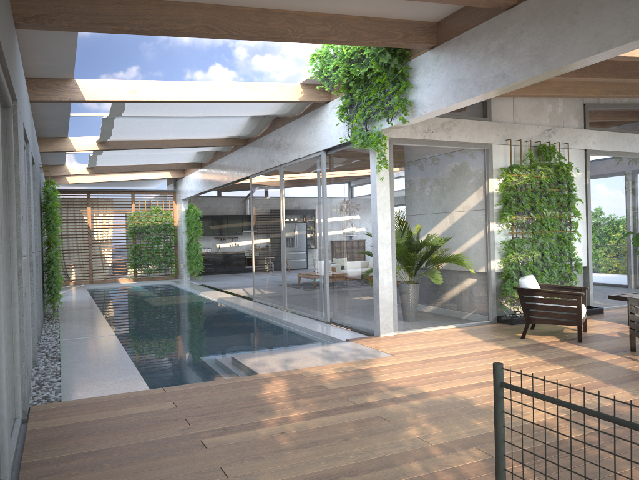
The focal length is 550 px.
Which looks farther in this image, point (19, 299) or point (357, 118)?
point (357, 118)

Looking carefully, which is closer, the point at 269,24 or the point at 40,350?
the point at 269,24

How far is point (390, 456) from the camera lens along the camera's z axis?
3.38 metres

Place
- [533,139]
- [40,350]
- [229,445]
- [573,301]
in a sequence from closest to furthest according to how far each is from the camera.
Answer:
[229,445] < [573,301] < [40,350] < [533,139]

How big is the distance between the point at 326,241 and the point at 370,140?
2169 millimetres

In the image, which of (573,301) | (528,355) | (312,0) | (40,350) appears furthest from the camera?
(40,350)

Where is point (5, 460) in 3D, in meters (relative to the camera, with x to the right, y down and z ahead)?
(-1.79, 1.25, 3.14)

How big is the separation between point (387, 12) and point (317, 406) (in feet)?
12.9

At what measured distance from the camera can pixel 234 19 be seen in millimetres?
5121

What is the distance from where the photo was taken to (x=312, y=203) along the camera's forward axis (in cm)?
917

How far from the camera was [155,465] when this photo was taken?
3.33m

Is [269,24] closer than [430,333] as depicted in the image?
Yes

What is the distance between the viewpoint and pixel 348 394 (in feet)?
15.5

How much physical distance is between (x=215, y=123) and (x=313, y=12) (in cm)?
531

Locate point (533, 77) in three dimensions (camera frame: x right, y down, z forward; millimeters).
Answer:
(1895, -1437, 4893)

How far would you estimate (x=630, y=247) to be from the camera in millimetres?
9568

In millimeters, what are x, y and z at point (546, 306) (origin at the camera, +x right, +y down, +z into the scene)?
(2782, 815, 6786)

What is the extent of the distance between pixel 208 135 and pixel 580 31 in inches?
317

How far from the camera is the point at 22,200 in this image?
14.9 ft

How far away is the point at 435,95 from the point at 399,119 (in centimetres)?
55

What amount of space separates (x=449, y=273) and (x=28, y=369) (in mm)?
5414

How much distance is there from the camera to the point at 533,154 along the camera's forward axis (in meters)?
8.58

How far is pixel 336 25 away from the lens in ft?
18.3
